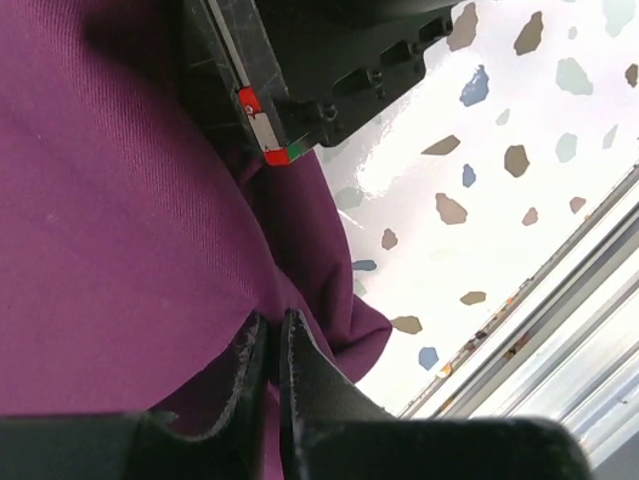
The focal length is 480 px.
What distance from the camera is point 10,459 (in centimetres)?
3.0

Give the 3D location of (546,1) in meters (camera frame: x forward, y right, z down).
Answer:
(0.213, 0.102, -0.107)

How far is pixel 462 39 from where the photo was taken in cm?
21.6

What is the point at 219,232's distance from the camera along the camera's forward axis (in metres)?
0.126

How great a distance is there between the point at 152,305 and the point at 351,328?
0.080m

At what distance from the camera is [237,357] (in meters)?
0.103

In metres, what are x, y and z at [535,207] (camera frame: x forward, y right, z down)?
(0.244, 0.110, -0.017)

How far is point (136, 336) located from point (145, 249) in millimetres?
36

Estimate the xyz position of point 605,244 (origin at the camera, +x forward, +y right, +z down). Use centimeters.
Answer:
(25.4, 15.2, 0.3)

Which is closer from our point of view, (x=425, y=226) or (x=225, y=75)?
(x=225, y=75)

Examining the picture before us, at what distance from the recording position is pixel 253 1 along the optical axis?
0.090 meters

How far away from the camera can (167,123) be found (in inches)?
4.98

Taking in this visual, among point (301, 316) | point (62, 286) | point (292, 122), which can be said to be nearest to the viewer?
point (292, 122)

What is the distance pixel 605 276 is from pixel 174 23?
9.72 inches

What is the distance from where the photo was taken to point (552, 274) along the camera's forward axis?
25.8cm

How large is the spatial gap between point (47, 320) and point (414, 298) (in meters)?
0.174

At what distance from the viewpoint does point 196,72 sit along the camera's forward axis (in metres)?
0.145

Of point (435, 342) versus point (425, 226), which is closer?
point (425, 226)

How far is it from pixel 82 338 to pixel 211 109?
95 mm

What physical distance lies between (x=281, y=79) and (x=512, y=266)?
197 mm

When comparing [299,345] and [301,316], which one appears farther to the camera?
[301,316]

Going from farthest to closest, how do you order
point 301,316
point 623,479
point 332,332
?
point 623,479, point 332,332, point 301,316

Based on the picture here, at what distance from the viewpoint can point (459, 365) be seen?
0.273 metres
